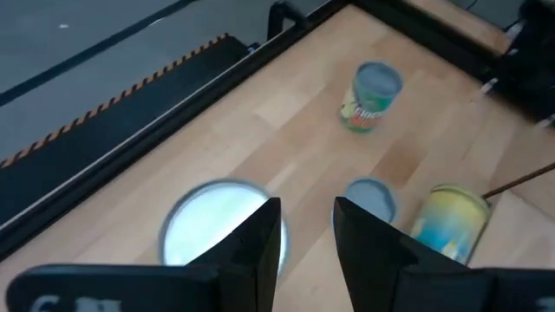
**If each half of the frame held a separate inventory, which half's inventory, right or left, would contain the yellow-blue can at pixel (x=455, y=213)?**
Right

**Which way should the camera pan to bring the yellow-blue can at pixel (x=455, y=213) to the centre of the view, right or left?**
Right

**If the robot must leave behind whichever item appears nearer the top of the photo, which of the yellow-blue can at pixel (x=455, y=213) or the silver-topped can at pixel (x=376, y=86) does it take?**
The yellow-blue can

